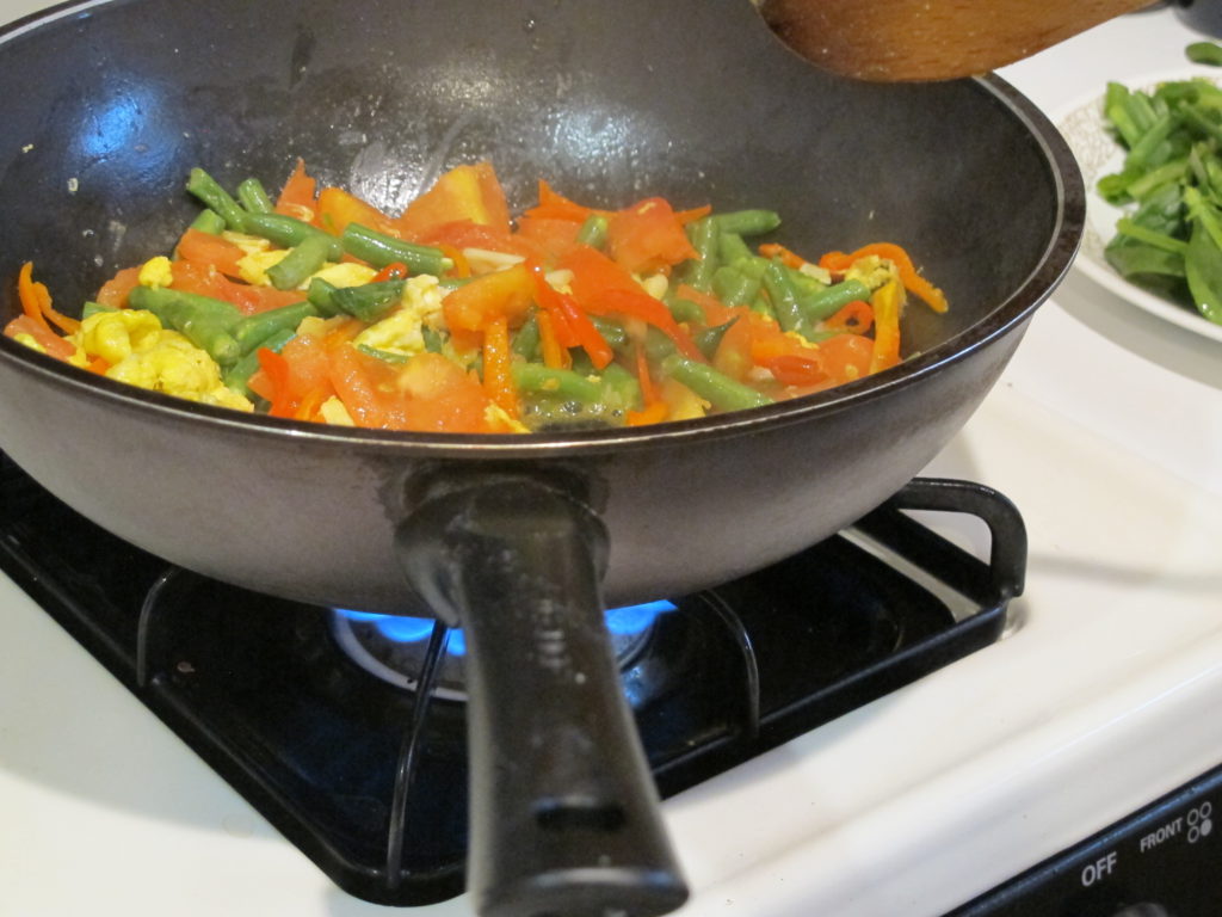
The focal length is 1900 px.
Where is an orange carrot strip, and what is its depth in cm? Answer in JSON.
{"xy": [901, 265], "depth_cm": 58.8}
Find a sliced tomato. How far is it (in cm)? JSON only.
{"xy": [458, 202], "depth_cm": 63.1}
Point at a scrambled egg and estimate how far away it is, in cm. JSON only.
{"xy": [155, 357], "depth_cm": 54.4}
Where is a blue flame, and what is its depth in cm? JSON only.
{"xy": [458, 642], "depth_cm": 49.5}
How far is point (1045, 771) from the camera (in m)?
0.458
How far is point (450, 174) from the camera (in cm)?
63.6
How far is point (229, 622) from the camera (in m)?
0.506
